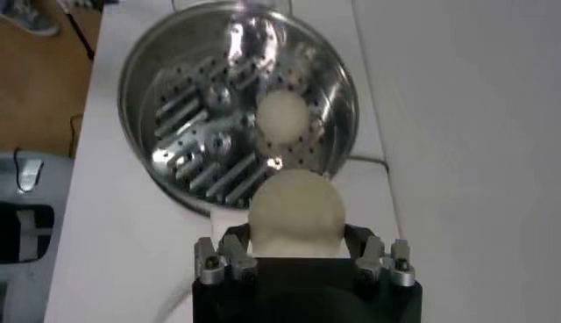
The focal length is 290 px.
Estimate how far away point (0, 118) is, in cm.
121.2
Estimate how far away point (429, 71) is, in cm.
49.3
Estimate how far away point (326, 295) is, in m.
0.13
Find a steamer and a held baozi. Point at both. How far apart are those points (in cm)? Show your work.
Steamer: pixel (176, 80), depth ≈ 42.4 cm
Held baozi: pixel (294, 211), depth ≈ 22.4 cm
Offset in the image plane ≈ 23.1 cm
Depth offset = 42.4 − 22.4 = 20.0 cm
Distance = √(offset in the image plane² + depth offset²) = √(23.1² + 20.0²) = 30.6 cm
